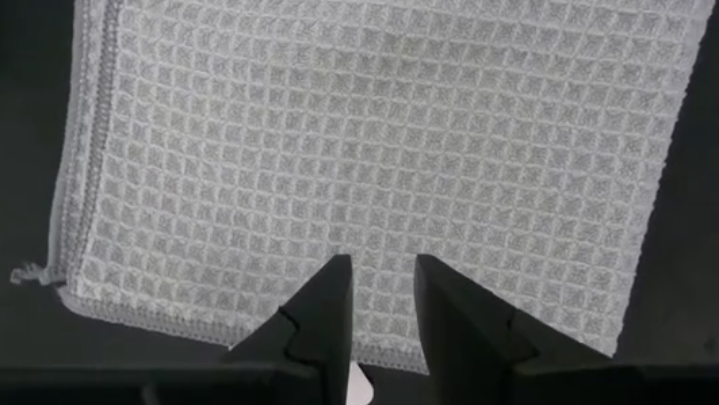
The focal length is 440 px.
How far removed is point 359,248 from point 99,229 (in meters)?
0.098

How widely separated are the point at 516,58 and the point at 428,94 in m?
0.031

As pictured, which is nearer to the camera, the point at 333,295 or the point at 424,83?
the point at 333,295

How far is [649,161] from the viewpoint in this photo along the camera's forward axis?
0.492ft

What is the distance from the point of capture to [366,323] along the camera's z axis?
16.2 centimetres

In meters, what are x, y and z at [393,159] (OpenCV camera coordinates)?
(0.012, -0.015, 0.154)

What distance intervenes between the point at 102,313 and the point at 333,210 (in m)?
0.098

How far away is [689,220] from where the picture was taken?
15.3cm

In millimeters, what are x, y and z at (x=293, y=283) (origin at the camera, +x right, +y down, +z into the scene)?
(-25, 30, 161)

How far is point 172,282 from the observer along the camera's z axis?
0.163 meters

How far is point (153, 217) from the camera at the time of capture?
160mm

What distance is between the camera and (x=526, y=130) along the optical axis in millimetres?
151

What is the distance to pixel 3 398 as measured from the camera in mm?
34

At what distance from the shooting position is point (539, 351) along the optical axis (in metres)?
0.062

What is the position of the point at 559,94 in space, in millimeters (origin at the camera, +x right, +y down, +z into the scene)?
(67, -36, 148)

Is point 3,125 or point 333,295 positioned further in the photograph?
point 3,125

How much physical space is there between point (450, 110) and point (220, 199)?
0.088 metres

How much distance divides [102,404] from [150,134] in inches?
5.46

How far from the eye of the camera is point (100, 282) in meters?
0.164

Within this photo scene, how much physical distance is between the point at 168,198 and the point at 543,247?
13.6cm
